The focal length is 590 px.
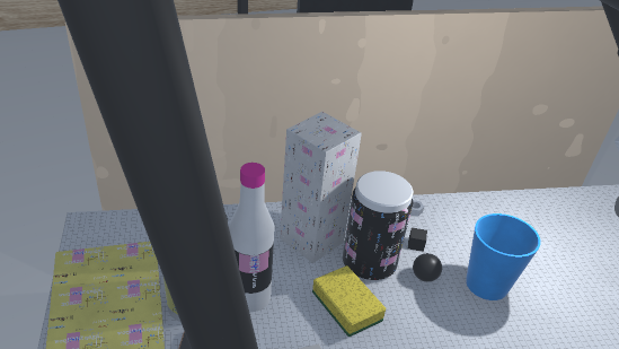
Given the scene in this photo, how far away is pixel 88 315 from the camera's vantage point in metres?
0.775

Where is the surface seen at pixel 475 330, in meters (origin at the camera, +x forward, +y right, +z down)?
(0.836, 0.230, 0.218)

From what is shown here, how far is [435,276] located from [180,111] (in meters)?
0.667

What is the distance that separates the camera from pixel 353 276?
85.9 centimetres

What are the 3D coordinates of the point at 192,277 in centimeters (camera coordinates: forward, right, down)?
(35.6, -7.2, 6.3)

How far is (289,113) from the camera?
1285 millimetres

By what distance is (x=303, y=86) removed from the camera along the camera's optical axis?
4.102ft

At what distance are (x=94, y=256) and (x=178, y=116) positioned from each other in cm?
65.0

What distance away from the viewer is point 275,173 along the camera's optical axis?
4.522ft

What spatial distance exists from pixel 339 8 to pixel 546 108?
105.5cm

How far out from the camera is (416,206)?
1.034m

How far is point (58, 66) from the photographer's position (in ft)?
8.617

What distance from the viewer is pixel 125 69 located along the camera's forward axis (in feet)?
0.854
